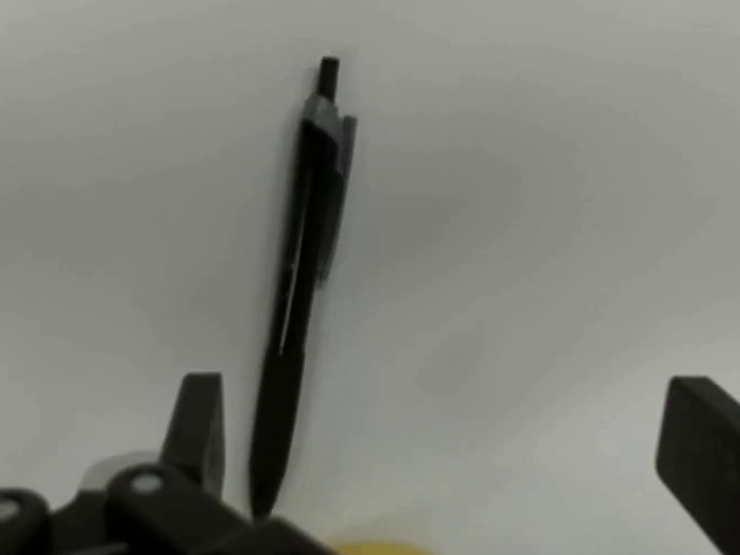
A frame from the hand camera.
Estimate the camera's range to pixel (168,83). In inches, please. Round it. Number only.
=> 8
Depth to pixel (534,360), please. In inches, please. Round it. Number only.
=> 10
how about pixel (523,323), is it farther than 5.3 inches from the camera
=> yes
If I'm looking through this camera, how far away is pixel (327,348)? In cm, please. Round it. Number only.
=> 24
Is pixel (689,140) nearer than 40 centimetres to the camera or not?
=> yes
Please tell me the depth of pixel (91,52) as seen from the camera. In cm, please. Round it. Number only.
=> 20
